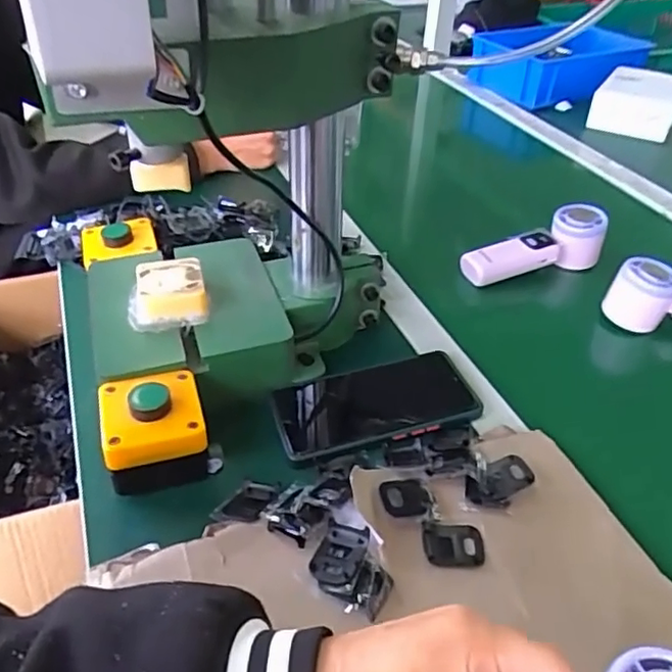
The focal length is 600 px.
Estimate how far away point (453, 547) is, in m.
0.39
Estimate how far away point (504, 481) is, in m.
0.42
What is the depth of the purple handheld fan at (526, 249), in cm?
66.3
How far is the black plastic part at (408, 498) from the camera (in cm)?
41.3
